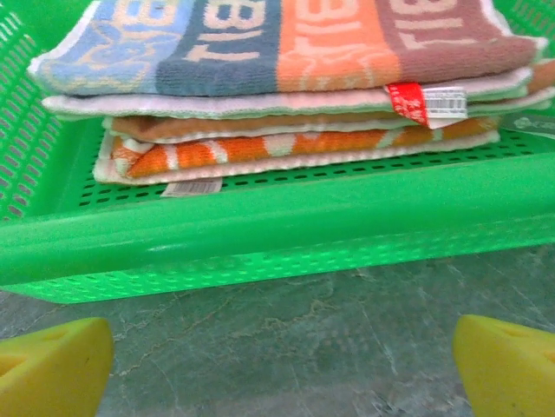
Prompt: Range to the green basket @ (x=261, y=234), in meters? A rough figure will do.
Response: Roughly 0.07 m.

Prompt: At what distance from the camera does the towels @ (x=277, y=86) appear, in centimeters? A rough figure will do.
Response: Close to 17 cm.

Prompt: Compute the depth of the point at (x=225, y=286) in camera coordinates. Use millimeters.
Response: I'd estimate 167 mm.

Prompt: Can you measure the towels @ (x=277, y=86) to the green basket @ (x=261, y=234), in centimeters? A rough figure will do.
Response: Approximately 12 cm.

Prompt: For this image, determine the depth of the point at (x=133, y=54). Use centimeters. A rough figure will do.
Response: The point at (x=133, y=54) sits about 19 cm away.

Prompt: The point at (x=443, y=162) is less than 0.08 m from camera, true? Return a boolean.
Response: False

